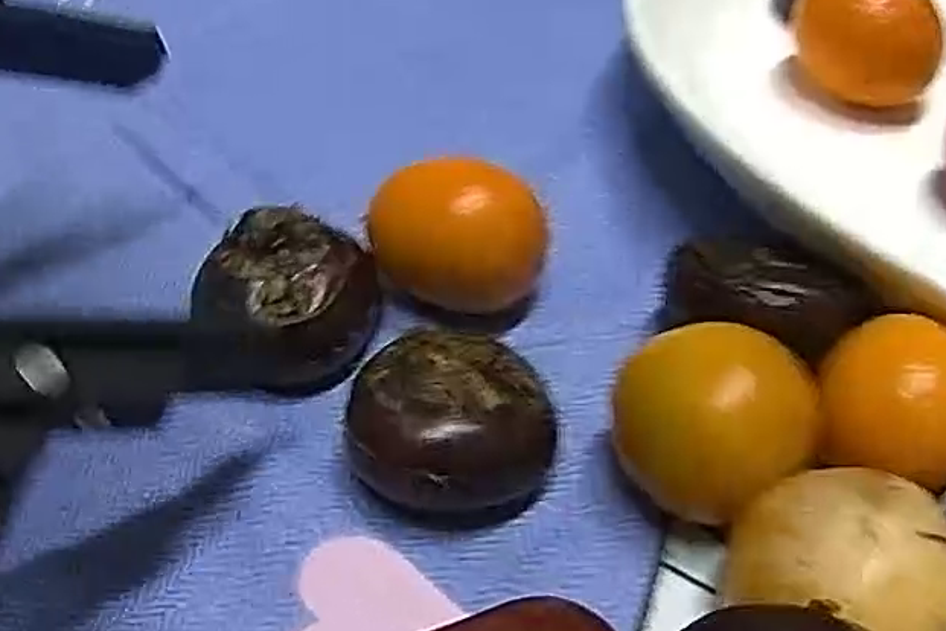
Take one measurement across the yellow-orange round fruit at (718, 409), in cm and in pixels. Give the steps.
Real span ≈ 3.7 cm
Opposite edges: (628, 476), (792, 355)
Span in pixels = √((792 − 628)² + (476 − 355)²) = 204 px
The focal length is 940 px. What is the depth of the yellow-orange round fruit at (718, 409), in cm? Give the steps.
Distance from the camera = focal length × real span / span in pixels = 940 × 3.7 / 204 = 17.0 cm
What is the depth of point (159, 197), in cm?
24.9
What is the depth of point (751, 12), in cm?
28.4
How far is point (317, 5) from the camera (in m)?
0.323
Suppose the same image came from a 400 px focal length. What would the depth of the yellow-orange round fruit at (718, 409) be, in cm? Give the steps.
Distance from the camera = focal length × real span / span in pixels = 400 × 3.7 / 204 = 7.3 cm
